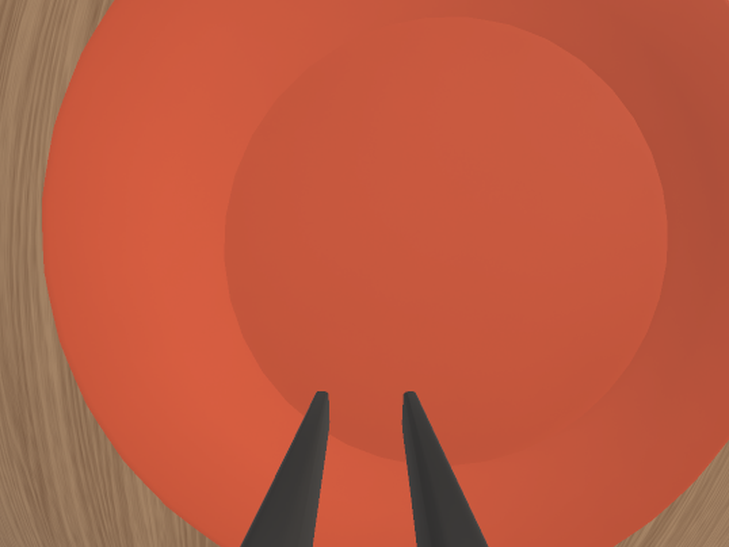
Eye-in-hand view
- Quick check: how far is the plate at [422, 238] from the surface at [619, 90]? Answer in a sentence.
- My estimate is 7.9cm.
- Quick check: how far is the surface at [137, 397] from the surface at [569, 287]? Answer in a sentence.
- My estimate is 13.7cm.
- Quick check: how far is the surface at [584, 102] from the surface at [270, 169]? Answer in a sentence.
- My estimate is 9.5cm.
